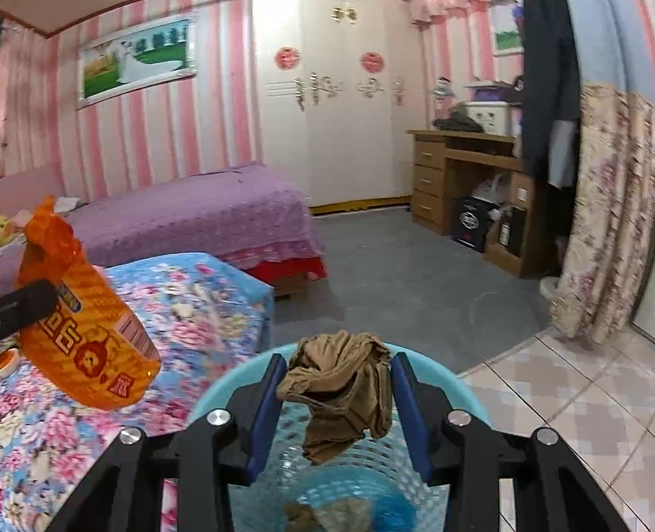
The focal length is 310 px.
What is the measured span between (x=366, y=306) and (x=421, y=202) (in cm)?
122.9

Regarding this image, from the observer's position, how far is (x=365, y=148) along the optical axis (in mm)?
2552

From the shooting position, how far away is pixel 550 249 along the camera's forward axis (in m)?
1.350

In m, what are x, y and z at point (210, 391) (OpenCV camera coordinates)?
(-0.108, 0.114, 0.250)

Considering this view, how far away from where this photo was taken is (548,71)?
0.801 metres

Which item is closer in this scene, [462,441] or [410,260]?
[462,441]

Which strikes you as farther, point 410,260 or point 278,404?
point 410,260

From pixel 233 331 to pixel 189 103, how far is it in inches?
111.64

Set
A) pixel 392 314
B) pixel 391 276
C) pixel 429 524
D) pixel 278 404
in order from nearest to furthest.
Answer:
pixel 278 404
pixel 429 524
pixel 392 314
pixel 391 276

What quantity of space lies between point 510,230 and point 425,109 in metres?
1.723

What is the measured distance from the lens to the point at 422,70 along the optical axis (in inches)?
94.64

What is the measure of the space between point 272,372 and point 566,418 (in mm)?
969

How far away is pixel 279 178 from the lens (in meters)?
1.515

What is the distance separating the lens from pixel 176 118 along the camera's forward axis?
246.2 centimetres

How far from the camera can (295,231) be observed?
3.841 ft

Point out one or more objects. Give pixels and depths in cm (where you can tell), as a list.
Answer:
- basket (455,401)
- purple bed (187,222): 104.6 cm
- crumpled brown paper wad (341,396): 10.2 cm

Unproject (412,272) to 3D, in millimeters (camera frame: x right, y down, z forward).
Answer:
(443, 34, 1562)

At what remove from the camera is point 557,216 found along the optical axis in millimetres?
1252
